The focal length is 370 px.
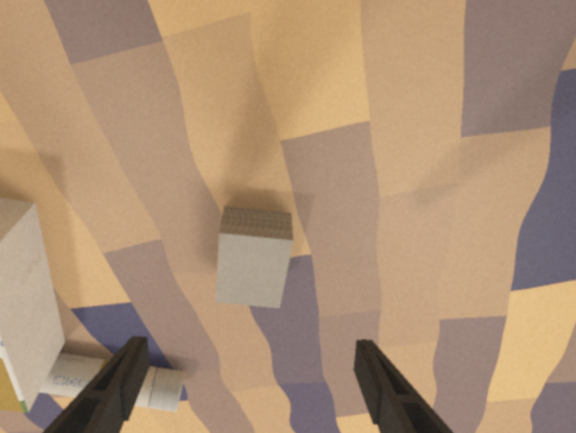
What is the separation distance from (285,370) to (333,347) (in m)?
0.031

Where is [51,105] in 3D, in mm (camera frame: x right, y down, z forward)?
(-75, -35, 109)

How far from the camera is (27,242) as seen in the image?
0.131 meters

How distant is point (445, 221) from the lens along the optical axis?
14.4cm

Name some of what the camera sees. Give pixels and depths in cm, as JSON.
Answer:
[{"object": "block", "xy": [253, 256], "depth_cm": 13.1}]

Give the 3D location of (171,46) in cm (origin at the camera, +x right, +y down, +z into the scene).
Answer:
(-3.3, -4.8, 10.1)

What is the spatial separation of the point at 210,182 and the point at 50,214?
6.5 centimetres

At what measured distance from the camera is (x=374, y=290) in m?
0.167

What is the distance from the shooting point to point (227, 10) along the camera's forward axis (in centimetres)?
9.6

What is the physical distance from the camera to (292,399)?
0.728ft

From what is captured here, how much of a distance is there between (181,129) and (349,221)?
7.0cm

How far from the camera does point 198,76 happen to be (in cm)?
10.6

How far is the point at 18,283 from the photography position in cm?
12.9

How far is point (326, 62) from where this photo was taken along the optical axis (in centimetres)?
10.6
